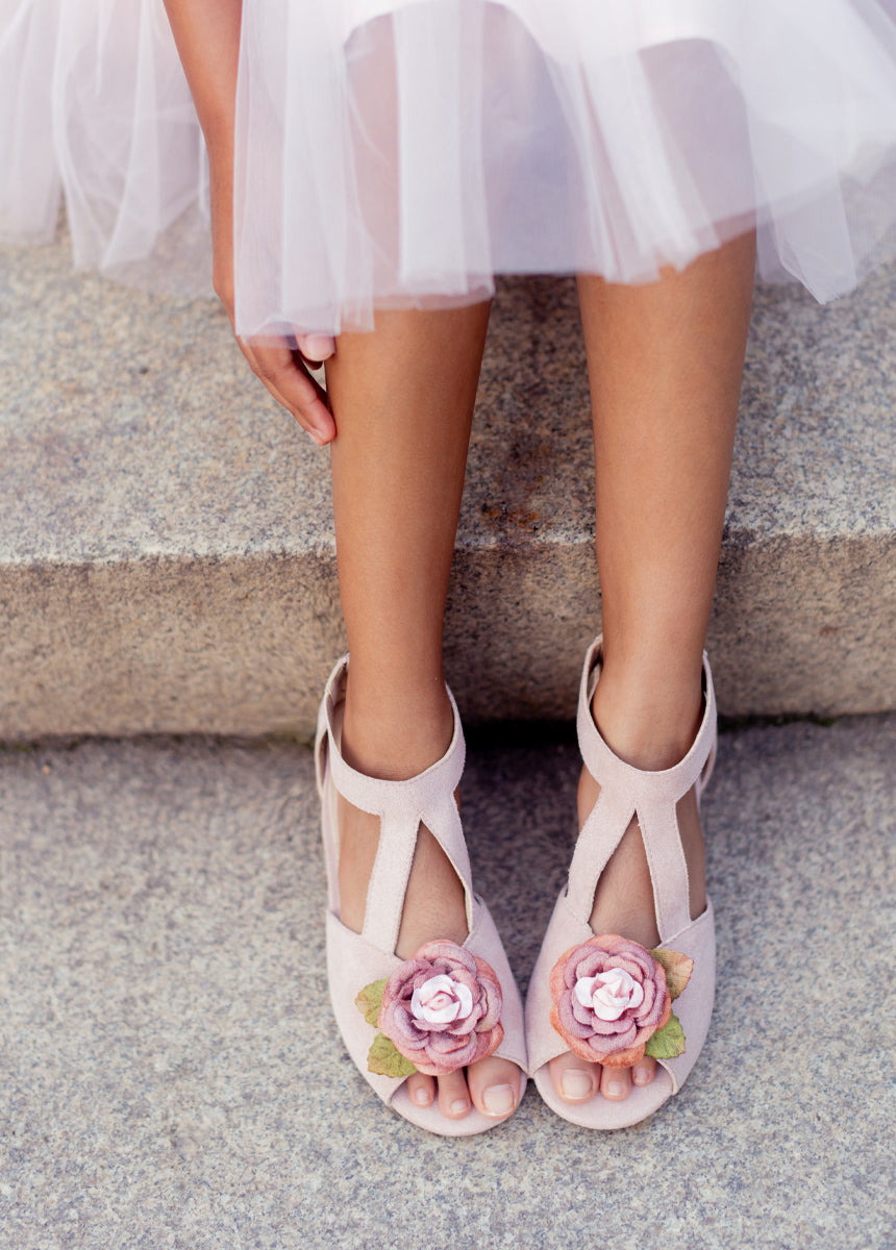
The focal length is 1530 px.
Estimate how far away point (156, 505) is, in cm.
63.5
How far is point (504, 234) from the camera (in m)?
0.507
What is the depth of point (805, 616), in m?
0.642
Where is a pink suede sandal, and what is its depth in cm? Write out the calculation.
Location: (613, 968)
Edge pixels: (597, 642), (608, 1125)
Span in the image = sqrt((608 - 597)**2 + (1125 - 642)**2) = 483 px
True span ~ 18.0 cm
Distance = focal length * true span / span in the image = 1530 * 18.0 / 483 = 57.0 cm
